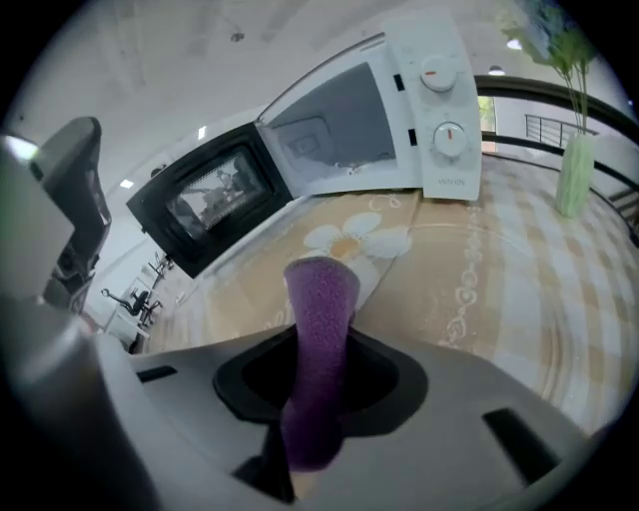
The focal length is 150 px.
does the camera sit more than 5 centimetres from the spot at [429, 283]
Yep
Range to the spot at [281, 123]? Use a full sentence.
In camera coordinates, the spot at [281, 123] has a depth of 31.5 centimetres.
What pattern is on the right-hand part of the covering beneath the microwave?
Beige and white checks
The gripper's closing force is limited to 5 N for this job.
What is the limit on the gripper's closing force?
5 N
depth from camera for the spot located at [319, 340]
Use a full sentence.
From the viewpoint of this photo, the spot located at [319, 340] is 8.0 centimetres away.
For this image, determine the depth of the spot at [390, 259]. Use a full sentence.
Seen from the camera, the spot at [390, 259] lies at a depth of 15.6 centimetres.
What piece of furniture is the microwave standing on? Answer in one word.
Table
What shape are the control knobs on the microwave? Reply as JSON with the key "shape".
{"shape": "round"}
